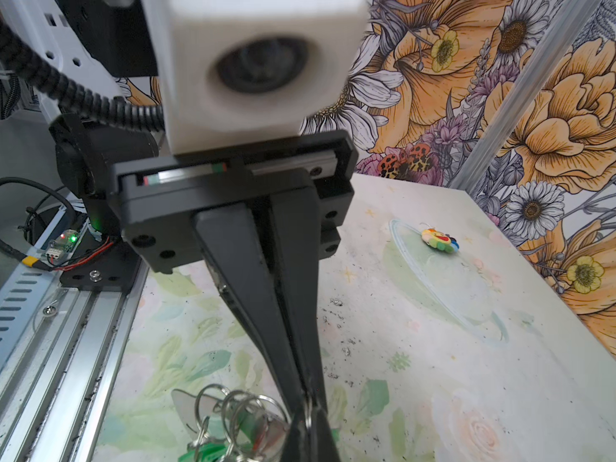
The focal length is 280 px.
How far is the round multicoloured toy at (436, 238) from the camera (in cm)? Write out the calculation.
Real span ≈ 7.1 cm
Edge pixels: (422, 232), (458, 249)
Span in the image = √((458 − 422)² + (249 − 232)²) = 40 px
Distance = focal length × real span / span in the image = 280 × 7.1 / 40 = 49.7 cm
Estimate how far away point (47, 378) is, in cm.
25.5
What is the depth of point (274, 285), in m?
0.113
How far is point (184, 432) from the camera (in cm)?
25.1
